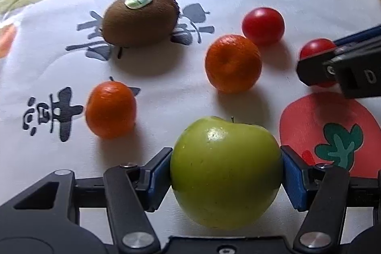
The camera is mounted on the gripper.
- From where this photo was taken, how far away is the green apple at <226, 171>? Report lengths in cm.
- approximately 11.4 centimeters
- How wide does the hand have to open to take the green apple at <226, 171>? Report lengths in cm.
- approximately 4.9 centimeters
